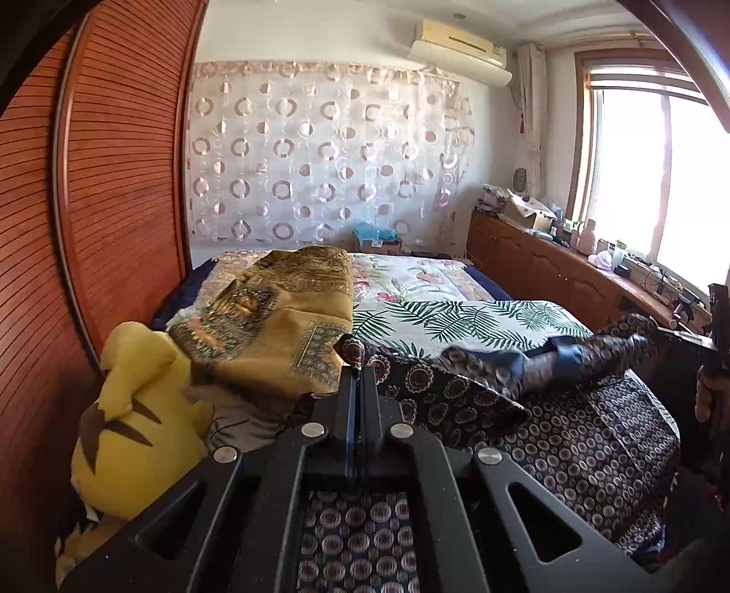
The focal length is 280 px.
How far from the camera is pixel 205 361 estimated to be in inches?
8.42

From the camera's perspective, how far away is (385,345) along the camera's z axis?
366mm

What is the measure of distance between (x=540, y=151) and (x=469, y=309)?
2.01 meters

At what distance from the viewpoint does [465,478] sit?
0.06 metres

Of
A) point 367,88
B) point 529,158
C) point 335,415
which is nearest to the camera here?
point 335,415

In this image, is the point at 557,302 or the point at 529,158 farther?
the point at 529,158

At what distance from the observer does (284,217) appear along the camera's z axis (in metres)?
1.86

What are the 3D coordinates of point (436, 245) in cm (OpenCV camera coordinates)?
(61.7, -49.4, 217.3)

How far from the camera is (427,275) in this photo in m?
1.30

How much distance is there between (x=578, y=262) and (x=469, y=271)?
0.64 meters

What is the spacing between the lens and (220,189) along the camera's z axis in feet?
5.41

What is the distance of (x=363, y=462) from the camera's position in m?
0.07

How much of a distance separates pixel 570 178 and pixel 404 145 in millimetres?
1229

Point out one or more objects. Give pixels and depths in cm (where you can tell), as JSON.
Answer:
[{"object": "wooden wardrobe", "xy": [114, 183]}, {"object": "bed", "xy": [456, 278], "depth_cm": 132.6}, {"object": "dark patterned garment", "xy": [570, 438]}]

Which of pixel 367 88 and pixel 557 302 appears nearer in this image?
pixel 557 302

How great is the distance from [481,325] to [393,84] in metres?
1.89

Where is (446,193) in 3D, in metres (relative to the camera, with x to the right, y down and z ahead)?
(0.668, -0.873, 1.975)

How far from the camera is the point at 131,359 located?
1.050 ft
